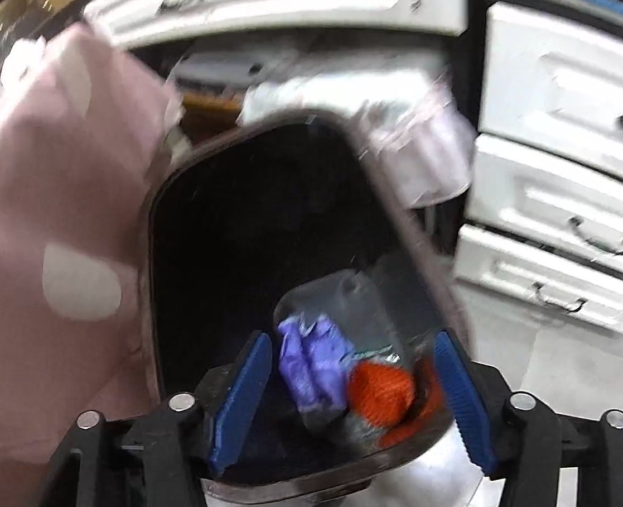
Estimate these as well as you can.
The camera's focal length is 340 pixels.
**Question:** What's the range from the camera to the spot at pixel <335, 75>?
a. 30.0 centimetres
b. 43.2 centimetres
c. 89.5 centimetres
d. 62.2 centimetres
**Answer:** b

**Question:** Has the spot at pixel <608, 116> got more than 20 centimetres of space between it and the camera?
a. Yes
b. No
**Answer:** a

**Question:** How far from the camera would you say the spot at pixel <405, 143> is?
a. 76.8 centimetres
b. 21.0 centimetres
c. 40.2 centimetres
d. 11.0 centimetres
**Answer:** c

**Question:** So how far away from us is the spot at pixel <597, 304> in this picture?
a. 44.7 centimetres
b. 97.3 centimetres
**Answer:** a

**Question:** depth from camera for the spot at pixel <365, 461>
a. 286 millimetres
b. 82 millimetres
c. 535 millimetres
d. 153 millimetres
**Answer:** d

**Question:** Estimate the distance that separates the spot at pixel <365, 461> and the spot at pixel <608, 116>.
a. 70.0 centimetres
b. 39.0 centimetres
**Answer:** b

